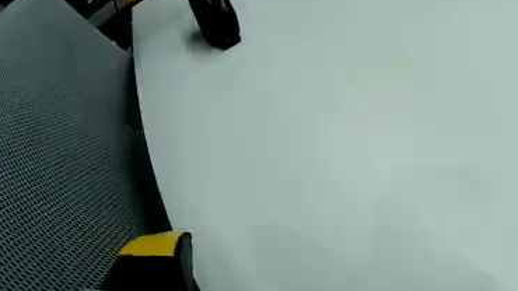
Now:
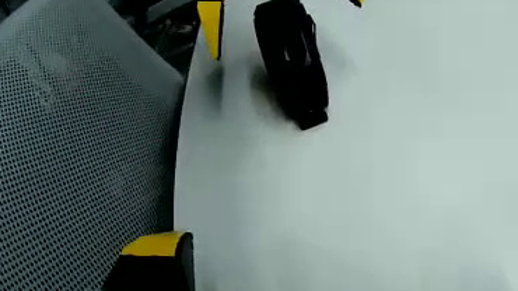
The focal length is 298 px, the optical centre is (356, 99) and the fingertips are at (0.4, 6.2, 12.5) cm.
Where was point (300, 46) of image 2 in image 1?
out of view
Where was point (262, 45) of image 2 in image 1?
[191, 2]
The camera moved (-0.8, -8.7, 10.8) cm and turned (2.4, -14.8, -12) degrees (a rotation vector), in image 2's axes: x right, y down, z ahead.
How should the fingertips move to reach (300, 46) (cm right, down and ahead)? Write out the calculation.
Same point in image 1: out of view, so can't triangulate
Depth by eye ≈ 21.8 cm
Right of the camera = (x − centre x) × depth ÷ focal length = (300 − 356) × 21.8 ÷ 298 = -4.1 cm
Down from the camera = (y − centre y) × depth ÷ focal length = (46 − 99) × 21.8 ÷ 298 = -3.9 cm
From the fingertips = (right, down, depth) − fingertips = (-4.1, -3.9, 21.8) − (0.4, 6.2, 12.5) = (-4.5, -10.1, 9.3) cm
If I closed now, would that point be between the fingertips? no
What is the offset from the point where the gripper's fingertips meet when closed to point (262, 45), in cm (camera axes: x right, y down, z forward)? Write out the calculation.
Same point in image 1: (191, 2)
Lens distortion: too large to triangulate
Depth by eye ≈ 22.6 cm
Right of the camera ≈ -7.5 cm
Down from the camera ≈ -4.3 cm
From the fingertips = (right, down, depth) − fingertips = (-7.5, -4.3, 22.6) − (0.4, 6.2, 12.5) = (-7.9, -10.5, 10.1) cm
If I closed now, would that point be between the fingertips? no
